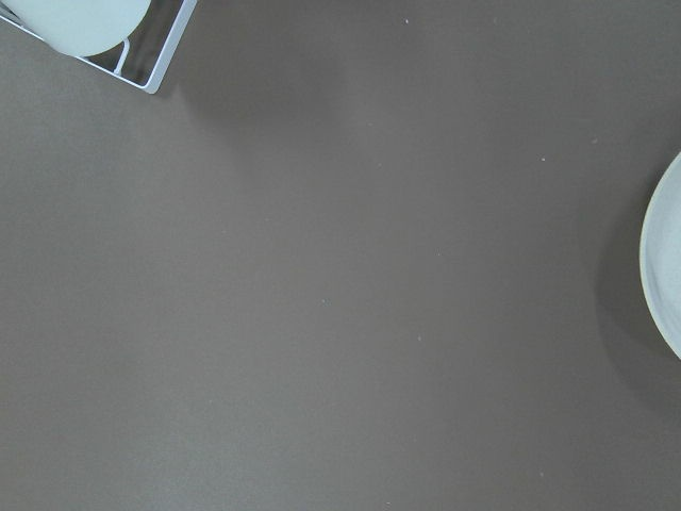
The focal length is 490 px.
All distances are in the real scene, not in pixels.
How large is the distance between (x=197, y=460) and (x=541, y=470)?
251 mm

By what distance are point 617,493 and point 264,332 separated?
10.86 inches

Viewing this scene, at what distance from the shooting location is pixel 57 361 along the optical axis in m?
0.378

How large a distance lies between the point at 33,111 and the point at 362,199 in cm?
25.5

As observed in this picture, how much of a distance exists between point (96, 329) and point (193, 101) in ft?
0.607

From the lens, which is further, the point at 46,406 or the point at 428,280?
the point at 46,406

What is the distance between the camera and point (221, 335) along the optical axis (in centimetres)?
36.6

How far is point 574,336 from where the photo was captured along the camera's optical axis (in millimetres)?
345

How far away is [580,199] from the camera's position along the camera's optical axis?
0.340 meters

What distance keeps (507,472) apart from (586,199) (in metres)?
0.200

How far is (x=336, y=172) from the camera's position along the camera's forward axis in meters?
0.353

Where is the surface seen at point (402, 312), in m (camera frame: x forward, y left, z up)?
(0.354, -0.044, -0.039)

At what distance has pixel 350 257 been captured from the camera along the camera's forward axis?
35.5cm

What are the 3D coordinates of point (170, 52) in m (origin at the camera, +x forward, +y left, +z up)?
(0.356, 0.122, 0.148)

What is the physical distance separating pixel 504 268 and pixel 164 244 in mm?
246

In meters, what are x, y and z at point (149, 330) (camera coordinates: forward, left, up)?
(0.370, 0.143, -0.054)

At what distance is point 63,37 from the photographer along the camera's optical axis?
0.847ft

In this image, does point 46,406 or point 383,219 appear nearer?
point 383,219

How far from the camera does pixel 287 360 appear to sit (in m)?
0.363

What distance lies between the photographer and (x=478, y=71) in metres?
0.341

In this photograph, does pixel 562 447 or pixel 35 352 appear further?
pixel 35 352
